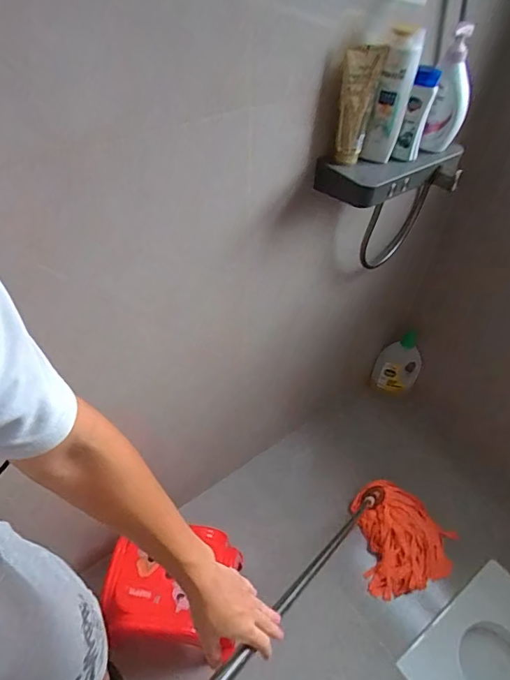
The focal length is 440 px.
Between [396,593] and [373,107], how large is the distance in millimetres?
1290

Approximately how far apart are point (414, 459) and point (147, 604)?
111.9cm

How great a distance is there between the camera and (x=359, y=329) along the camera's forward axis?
1.656 meters

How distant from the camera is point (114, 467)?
396 millimetres

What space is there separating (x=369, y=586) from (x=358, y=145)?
1.219m

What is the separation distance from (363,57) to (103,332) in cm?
112.9

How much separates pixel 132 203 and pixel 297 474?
1.100 metres

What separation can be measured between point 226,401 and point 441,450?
0.849 metres

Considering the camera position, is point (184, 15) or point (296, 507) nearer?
point (184, 15)

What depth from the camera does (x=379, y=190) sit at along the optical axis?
82.2cm

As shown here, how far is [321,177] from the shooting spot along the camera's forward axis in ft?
2.764

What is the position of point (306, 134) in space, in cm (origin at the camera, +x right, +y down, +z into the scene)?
(10.2, -40.8, 86.7)

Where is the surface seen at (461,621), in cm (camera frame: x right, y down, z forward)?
(60.6, 82.6, 128.4)

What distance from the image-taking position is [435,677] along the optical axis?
1182 millimetres

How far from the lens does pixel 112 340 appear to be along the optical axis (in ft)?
4.949

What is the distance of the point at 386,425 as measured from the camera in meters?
1.763

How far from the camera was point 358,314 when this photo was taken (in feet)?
5.456

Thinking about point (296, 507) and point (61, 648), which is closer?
point (61, 648)

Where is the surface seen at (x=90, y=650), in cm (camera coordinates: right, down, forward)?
(-25.4, 47.9, 67.5)

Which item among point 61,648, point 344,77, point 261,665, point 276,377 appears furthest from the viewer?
point 276,377

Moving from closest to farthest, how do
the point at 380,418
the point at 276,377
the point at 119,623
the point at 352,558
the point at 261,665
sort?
the point at 119,623, the point at 261,665, the point at 352,558, the point at 276,377, the point at 380,418

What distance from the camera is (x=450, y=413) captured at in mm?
1675
